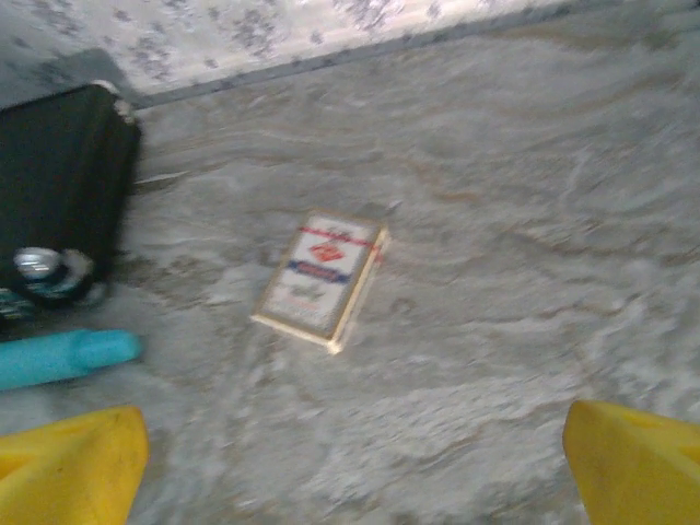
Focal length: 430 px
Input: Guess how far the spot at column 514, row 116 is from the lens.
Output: 33.3 cm.
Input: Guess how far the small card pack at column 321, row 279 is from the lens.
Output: 27.7 cm.
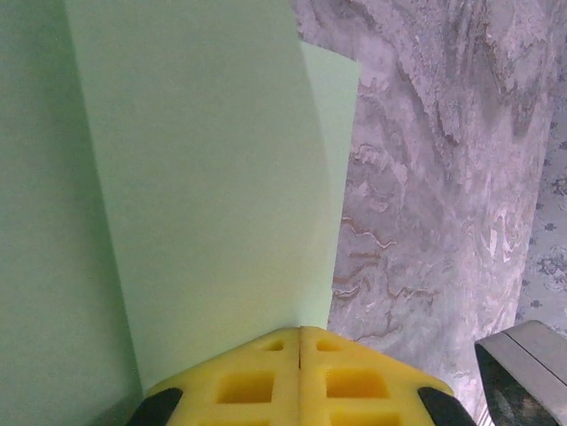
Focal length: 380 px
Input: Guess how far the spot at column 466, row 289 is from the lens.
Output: 24.5 cm.
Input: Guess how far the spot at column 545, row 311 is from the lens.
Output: 53.3 cm.
